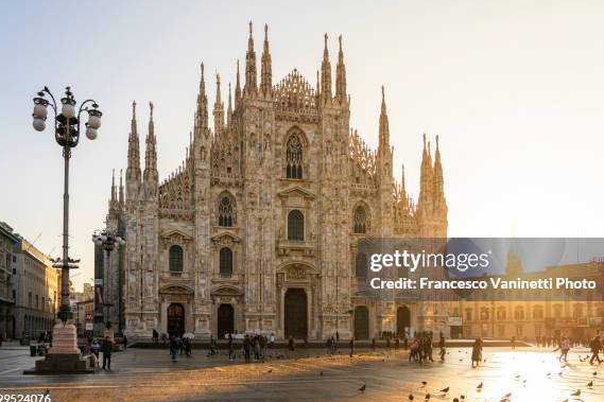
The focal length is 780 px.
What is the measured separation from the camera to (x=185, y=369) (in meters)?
32.8

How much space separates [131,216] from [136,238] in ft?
5.56

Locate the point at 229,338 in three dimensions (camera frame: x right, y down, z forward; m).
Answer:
(-3.94, 7.53, 42.84)

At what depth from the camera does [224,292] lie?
63.0m

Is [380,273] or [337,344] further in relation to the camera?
[380,273]

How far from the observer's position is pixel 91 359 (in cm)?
3219

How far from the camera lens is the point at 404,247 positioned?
6918cm

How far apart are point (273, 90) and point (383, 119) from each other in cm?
1032

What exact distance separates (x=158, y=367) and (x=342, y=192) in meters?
34.8

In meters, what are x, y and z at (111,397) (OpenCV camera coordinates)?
(-5.18, 5.35, 21.38)

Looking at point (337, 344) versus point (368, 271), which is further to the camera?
point (368, 271)

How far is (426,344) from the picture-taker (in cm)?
4018

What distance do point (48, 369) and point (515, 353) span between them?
3095 cm

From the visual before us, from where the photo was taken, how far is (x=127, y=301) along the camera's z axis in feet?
195

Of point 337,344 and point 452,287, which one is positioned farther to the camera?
point 452,287

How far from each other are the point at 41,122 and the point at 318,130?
41.1m

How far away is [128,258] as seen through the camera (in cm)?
5998

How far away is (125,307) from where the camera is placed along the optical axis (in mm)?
59557

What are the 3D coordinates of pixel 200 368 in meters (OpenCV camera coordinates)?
(-4.39, 7.22, 33.77)

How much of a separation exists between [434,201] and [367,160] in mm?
7187

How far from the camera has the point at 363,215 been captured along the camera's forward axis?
226ft
